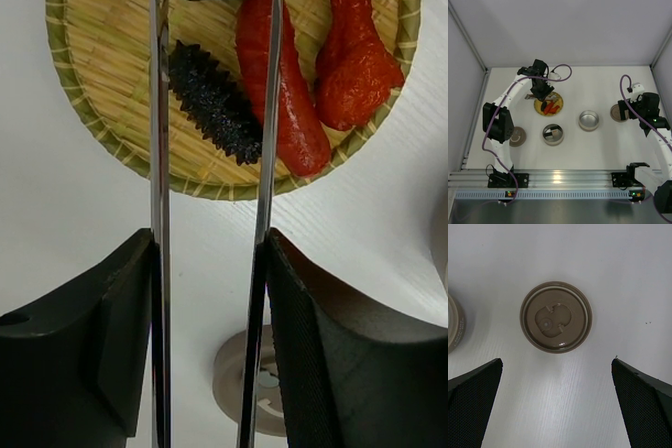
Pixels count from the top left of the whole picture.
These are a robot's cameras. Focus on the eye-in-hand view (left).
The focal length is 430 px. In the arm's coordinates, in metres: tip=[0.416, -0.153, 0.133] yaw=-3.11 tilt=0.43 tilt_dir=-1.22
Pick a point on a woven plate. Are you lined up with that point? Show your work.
Woven plate: pixel (105, 19)
Where the gripper would land: (233, 147)
Error right in the picture ≈ -0.066 m
Error up in the picture ≈ 0.062 m
Picture right, in the arm's axes = (cos(yaw), sin(yaw)) = (cos(-3.11), sin(-3.11)) = (-1.000, -0.032)
Picture up, in the arm's axes = (-sin(yaw), cos(yaw)) = (0.032, -1.000)
Move = error right × picture right + error up × picture up = -0.066 × (-1.000, -0.032) + 0.062 × (0.032, -1.000) = (0.068, -0.060) m
Goal = tip + move = (0.416, -0.153) + (0.068, -0.060) = (0.484, -0.213) m
Distance to move = √(0.068² + (-0.060)²) = 0.091 m
Lined up (within 0.02 m)? 0.091 ≥ 0.02, so no
